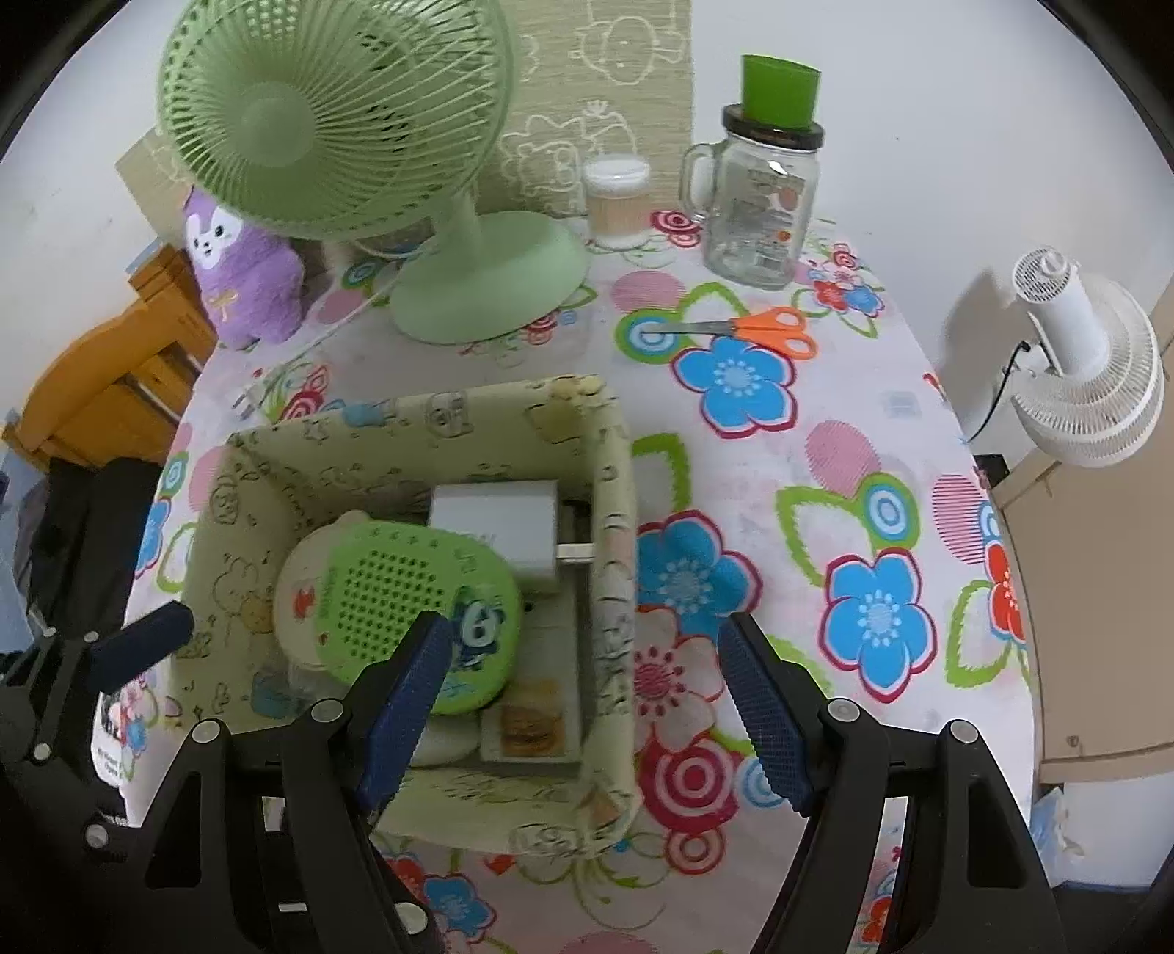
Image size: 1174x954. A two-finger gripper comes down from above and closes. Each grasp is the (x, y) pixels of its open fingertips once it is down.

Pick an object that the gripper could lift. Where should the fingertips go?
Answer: [[236, 421], [300, 349]]

